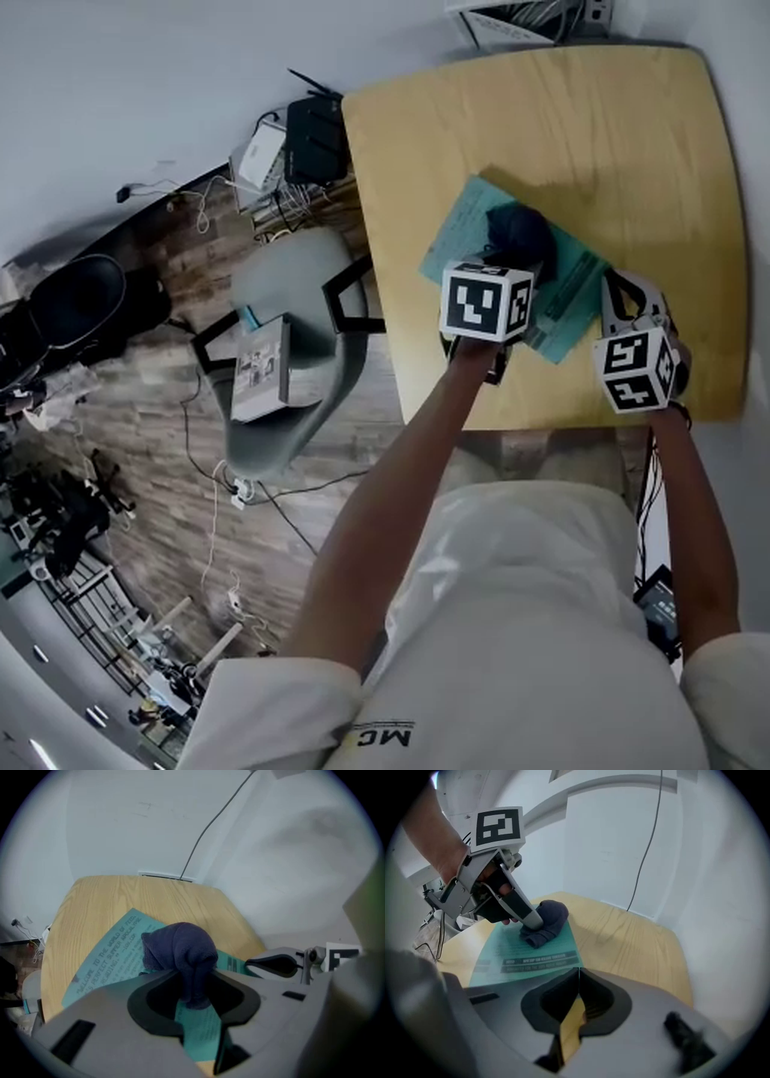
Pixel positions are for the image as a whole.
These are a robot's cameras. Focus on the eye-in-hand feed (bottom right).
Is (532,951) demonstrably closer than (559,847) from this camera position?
Yes

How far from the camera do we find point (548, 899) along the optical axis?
40.2 centimetres

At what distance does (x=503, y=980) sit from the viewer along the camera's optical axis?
84 mm

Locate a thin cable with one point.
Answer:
(649, 845)

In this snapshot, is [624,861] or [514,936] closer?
[514,936]

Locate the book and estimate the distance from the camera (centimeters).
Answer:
(527, 950), 12.9 centimeters

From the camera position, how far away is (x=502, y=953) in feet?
0.381

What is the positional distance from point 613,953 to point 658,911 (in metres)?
0.401

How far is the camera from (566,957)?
0.424 feet

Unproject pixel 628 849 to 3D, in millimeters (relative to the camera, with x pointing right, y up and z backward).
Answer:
(252, 377, -349)

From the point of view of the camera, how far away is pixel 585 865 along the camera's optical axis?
1.708ft

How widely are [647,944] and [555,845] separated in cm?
97.8

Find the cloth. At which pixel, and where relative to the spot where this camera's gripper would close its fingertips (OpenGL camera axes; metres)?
[546, 920], offset (-0.048, 0.058, -0.044)

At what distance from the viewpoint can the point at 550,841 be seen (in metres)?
0.672

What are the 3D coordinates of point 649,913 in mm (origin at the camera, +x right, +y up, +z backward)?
(388, 56, -428)

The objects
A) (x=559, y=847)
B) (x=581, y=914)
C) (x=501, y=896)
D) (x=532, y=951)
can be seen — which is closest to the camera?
(x=501, y=896)

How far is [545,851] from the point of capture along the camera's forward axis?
76.3 centimetres

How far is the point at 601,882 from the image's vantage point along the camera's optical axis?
1.687 ft

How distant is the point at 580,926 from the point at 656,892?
17.15 inches

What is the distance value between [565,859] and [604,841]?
0.302 meters
